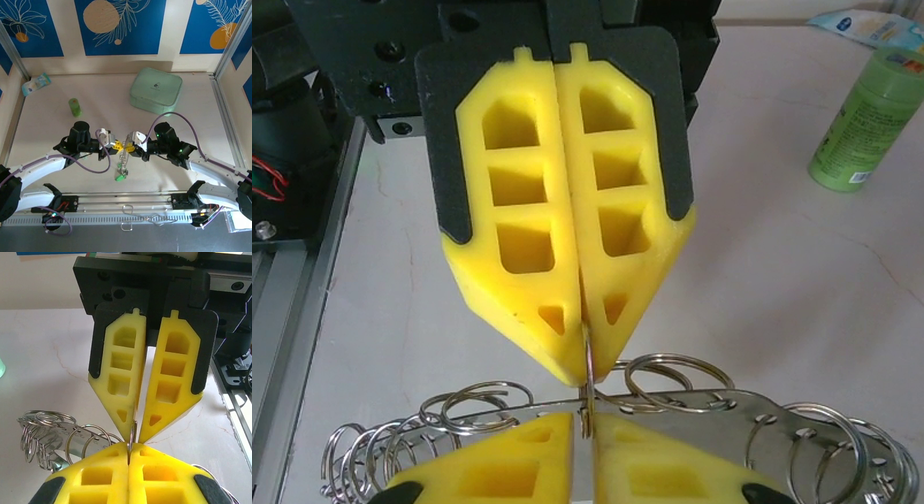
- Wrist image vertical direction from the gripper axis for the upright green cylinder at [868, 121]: Up.
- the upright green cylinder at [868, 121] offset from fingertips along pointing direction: 29.9 cm.
